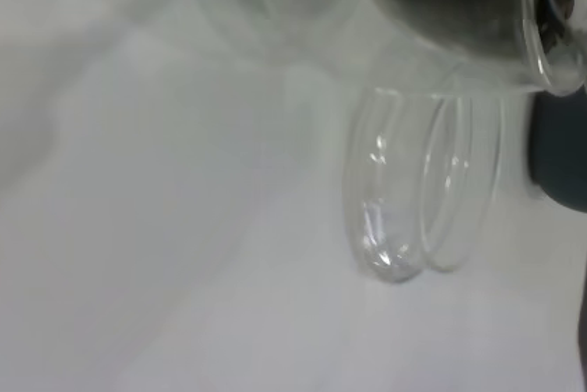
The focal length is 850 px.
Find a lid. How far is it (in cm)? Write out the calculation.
Location: (423, 152)
Endpoints: (414, 275), (427, 97)
Apparent size = √((427 - 414)² + (275 - 97)²) = 178 px
Actual size ≈ 7.4 cm
Depth = focal length × actual size / apparent size = 850 × 7.4 / 178 = 35.3 cm
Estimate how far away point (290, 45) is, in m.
0.245
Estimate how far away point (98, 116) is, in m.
0.187
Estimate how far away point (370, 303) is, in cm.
31.4
